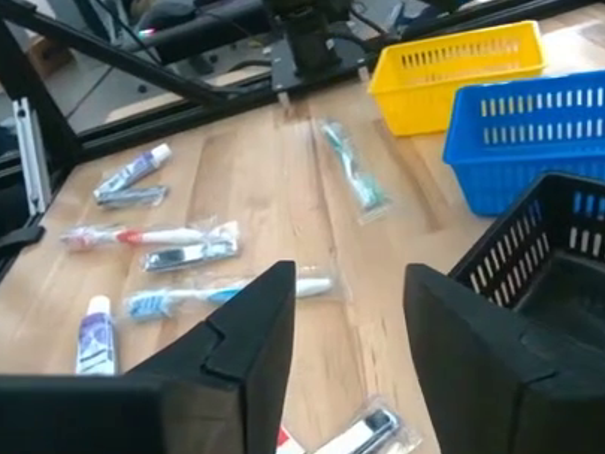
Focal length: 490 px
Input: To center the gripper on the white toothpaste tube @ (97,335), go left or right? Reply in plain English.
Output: From the hand's current position, the white toothpaste tube @ (97,335) is to the left.
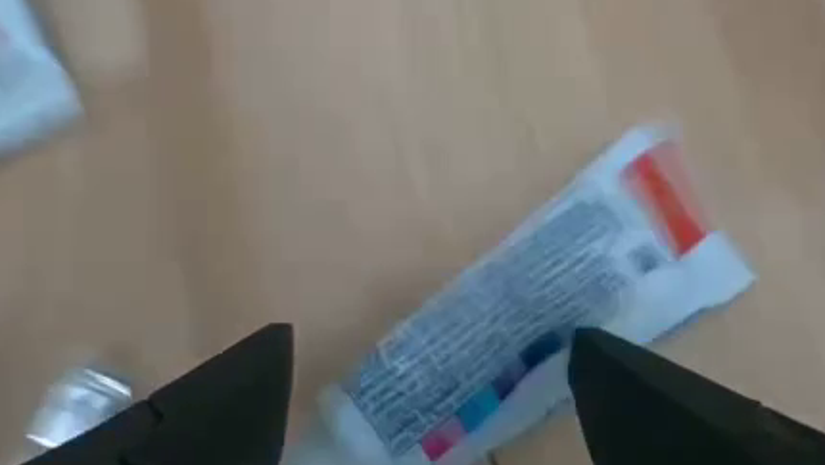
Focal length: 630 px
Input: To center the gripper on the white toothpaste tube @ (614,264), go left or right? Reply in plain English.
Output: From the hand's current position, the white toothpaste tube @ (614,264) is to the right.
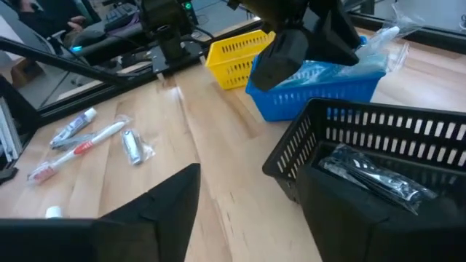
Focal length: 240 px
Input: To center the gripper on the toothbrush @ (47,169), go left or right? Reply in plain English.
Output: From the hand's current position, the toothbrush @ (47,169) is to the left.
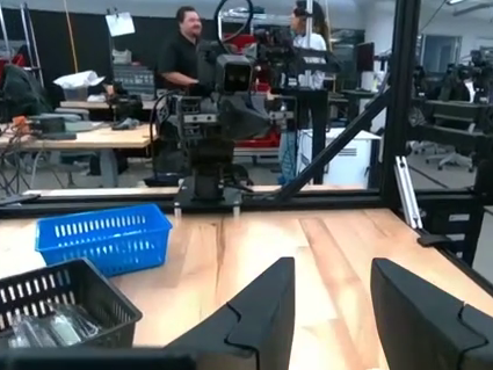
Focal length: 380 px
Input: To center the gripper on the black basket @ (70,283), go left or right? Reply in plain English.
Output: From the hand's current position, the black basket @ (70,283) is to the left.
